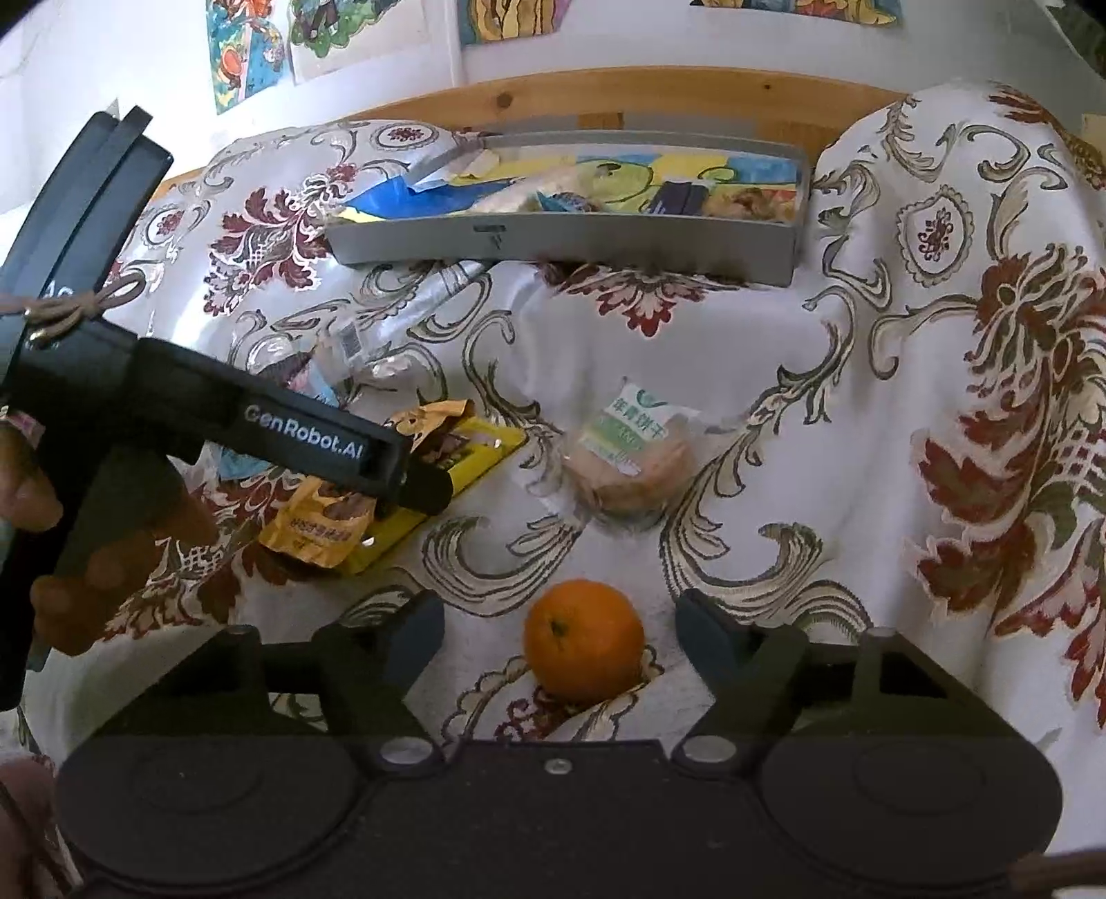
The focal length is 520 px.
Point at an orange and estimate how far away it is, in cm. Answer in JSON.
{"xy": [585, 651], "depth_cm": 13.5}
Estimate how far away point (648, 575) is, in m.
0.171
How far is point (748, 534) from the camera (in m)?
0.173
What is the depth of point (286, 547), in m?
0.189
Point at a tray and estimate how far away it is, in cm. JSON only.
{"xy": [567, 239], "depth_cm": 28.2}
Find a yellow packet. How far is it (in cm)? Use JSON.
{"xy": [332, 530], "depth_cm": 19.2}
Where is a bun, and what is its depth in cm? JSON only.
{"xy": [633, 460], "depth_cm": 18.9}
